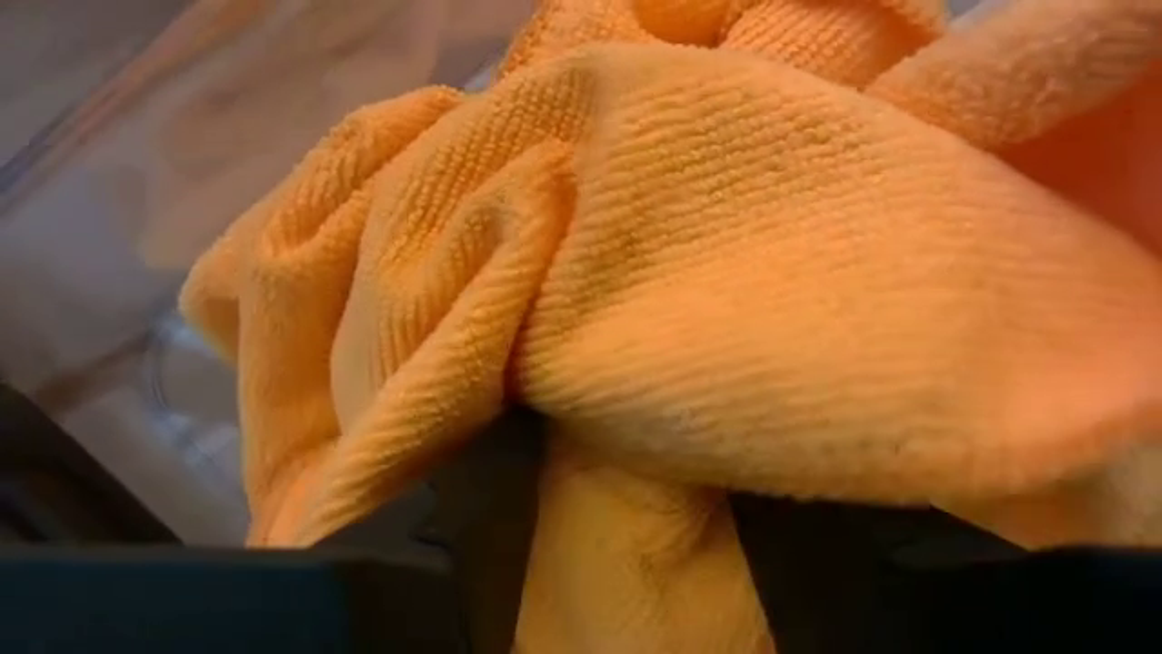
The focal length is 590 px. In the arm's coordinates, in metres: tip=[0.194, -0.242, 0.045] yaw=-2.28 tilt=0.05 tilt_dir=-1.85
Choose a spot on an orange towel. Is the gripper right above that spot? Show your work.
Orange towel: pixel (728, 273)
Spot straight below the gripper: (639, 434)
Offset right in the picture ≈ 0.008 m
Offset up in the picture ≈ 0.036 m
Picture right, in the arm's axes = (cos(yaw), sin(yaw)) = (cos(-2.28), sin(-2.28)) = (-0.651, -0.759)
Picture up, in the arm's axes = (-sin(yaw), cos(yaw)) = (0.759, -0.651)
Move = offset right * picture right + offset up * picture up = 0.008 * (-0.651, -0.759) + 0.036 * (0.759, -0.651) = (0.022, -0.030) m
New position = tip + move = (0.194, -0.242) + (0.022, -0.030) = (0.216, -0.272) m
Distance to move = sqrt(0.022^2 + (-0.030)^2) = 0.037 m
Lined up (within 0.02 m)? 0.037 >= 0.02, so no
